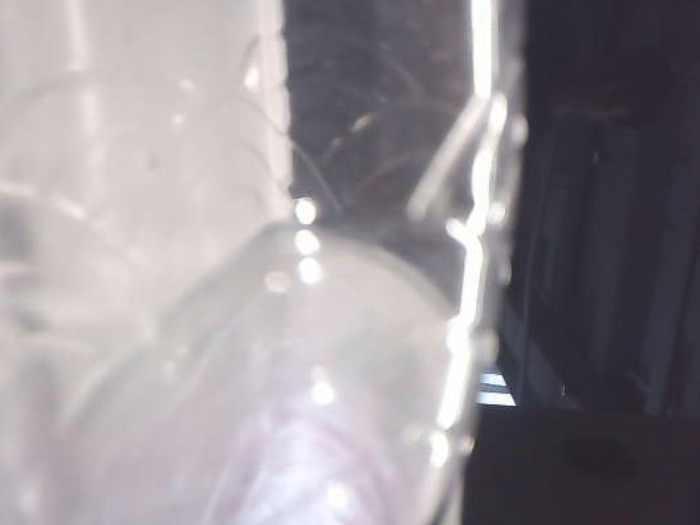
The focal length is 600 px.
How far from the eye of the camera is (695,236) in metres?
0.463

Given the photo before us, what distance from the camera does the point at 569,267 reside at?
45.8 cm

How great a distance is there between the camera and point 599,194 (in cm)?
45.7

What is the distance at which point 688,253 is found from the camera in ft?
1.517

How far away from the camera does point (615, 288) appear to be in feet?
1.506

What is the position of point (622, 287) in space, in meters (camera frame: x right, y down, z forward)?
(0.206, 0.019, 0.460)

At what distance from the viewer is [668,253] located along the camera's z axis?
0.462m

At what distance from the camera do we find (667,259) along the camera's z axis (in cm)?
46.2

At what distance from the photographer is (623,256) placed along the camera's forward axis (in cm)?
46.0

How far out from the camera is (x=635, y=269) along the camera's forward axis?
1.512 feet
